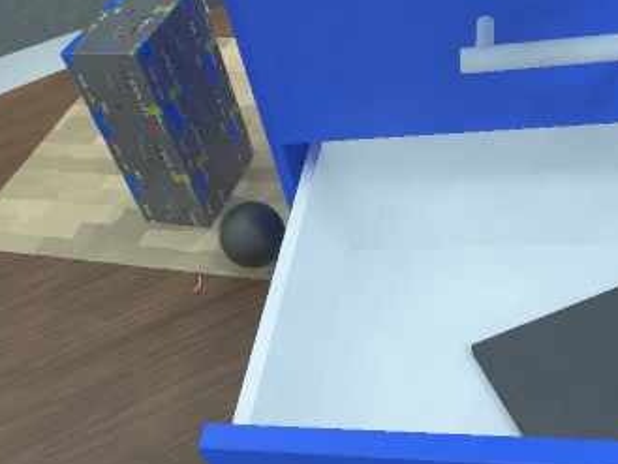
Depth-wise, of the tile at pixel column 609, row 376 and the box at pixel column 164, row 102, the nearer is the tile.
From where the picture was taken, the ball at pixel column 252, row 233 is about 53.4cm away.
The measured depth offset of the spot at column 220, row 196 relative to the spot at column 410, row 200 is 12.2cm.
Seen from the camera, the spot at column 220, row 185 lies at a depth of 62.2cm.
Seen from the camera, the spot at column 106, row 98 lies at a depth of 54.5cm.
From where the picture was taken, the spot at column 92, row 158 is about 72.6cm away.
